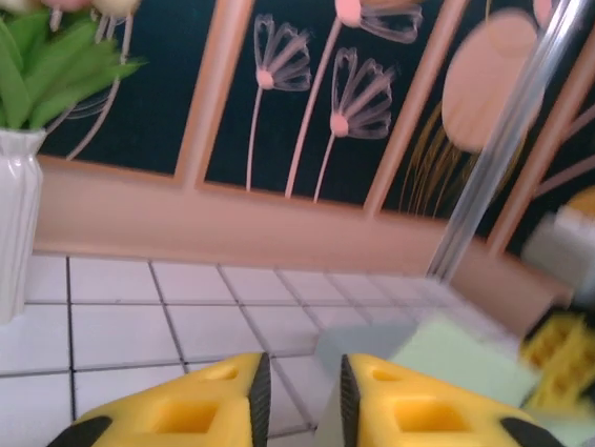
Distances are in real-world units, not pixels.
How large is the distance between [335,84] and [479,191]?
43.2cm

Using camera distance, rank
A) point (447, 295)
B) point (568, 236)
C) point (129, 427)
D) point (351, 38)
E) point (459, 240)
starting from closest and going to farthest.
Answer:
point (129, 427) < point (568, 236) < point (351, 38) < point (447, 295) < point (459, 240)

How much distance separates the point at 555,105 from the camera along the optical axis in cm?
78.3

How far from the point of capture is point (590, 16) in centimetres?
74.8

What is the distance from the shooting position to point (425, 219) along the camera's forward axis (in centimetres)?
86.1

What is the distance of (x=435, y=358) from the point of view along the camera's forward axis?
209 mm

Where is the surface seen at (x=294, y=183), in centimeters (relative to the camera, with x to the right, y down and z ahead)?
(-0.4, -6.5, 67.5)

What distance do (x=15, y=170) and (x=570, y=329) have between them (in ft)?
1.364

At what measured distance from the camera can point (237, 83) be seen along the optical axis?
56.4cm

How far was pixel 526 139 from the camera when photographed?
823 mm

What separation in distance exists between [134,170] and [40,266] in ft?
0.527

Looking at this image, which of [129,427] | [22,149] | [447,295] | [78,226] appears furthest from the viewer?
[447,295]

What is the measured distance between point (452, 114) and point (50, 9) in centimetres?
67.4

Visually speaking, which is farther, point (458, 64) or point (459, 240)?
point (459, 240)

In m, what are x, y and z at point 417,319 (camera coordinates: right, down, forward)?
(0.198, 0.157, 0.682)

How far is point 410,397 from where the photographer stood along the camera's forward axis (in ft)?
0.231

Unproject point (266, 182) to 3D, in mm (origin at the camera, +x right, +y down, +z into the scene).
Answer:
(-48, -64, 650)

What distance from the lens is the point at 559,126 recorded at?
77.3 cm

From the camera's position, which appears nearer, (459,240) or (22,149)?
(22,149)

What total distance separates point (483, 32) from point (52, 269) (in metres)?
0.766

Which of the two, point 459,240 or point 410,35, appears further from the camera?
point 459,240

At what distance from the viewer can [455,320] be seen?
0.727 metres

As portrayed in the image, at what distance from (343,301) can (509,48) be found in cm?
56.8
